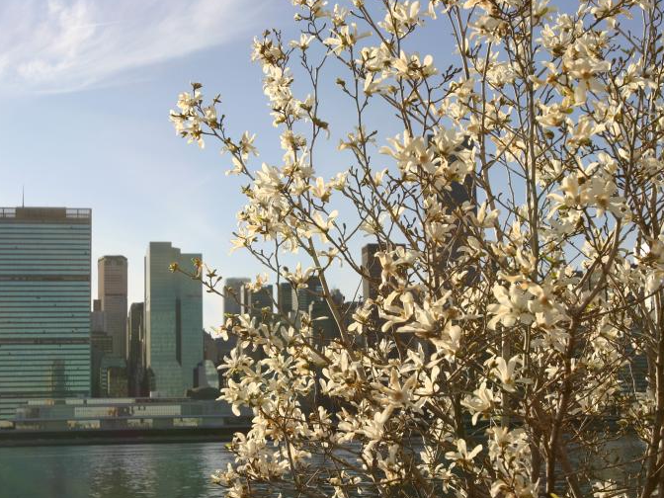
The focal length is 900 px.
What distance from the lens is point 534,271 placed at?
113 inches

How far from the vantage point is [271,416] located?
3.96 m

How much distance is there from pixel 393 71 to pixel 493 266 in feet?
3.03

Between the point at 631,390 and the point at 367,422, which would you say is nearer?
the point at 367,422

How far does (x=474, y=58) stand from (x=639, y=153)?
1198 mm

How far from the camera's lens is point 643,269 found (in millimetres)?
3653

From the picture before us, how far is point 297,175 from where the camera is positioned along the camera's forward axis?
12.6ft

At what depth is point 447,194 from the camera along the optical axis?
3613 mm

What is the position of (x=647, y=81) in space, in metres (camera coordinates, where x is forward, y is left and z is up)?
(3.08, -1.07, 0.57)

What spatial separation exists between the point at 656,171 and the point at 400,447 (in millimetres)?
1464

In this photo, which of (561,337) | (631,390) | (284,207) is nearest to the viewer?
(561,337)

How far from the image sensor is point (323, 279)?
3.95m

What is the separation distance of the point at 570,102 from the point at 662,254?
1.94 feet

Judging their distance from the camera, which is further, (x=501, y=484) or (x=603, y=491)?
(x=603, y=491)

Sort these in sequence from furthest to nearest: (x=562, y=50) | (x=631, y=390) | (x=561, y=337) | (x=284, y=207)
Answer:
(x=631, y=390), (x=284, y=207), (x=562, y=50), (x=561, y=337)

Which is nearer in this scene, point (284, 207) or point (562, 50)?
point (562, 50)

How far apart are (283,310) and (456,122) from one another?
121cm

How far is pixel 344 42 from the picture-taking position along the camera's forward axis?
404cm

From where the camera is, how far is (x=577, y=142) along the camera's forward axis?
10.1 feet

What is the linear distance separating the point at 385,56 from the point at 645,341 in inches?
62.4

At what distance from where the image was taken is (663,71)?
4.12 m

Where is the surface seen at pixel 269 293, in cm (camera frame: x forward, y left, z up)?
(435, 30, -22)

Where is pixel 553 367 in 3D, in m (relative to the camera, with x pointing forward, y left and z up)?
(4.35, -1.06, -0.56)
